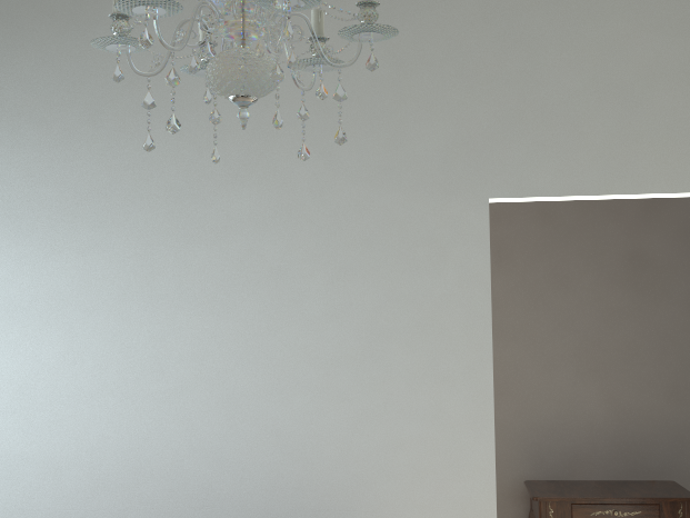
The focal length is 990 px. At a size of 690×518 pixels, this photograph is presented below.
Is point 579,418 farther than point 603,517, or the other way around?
point 579,418

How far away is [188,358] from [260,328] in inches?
12.5

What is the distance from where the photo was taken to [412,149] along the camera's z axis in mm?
3926

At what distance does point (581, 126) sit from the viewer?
12.7ft

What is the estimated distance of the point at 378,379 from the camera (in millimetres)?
3877

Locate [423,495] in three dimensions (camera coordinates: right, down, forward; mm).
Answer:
(306, 918, 3829)

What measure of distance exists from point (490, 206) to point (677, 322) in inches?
46.7

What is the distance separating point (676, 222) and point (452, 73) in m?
2.08

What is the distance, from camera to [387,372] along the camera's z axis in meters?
3.87

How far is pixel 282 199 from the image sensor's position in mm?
3965

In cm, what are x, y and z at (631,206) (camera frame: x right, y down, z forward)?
(157, -29, 542)

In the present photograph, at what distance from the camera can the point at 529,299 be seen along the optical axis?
5.44m

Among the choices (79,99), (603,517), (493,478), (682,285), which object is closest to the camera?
(493,478)

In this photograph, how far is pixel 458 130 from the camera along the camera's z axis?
12.8ft

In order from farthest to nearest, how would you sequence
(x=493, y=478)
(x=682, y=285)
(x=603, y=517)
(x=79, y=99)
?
(x=682, y=285), (x=603, y=517), (x=79, y=99), (x=493, y=478)

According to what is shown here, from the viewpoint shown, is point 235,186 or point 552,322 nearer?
point 235,186

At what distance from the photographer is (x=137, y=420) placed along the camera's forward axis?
13.0ft

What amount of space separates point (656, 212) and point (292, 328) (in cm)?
247

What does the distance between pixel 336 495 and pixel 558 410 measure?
1.94 metres

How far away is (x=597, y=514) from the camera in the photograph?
4801mm

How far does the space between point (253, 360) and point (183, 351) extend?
0.95 ft

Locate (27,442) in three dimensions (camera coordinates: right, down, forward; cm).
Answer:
(-130, 75, 400)
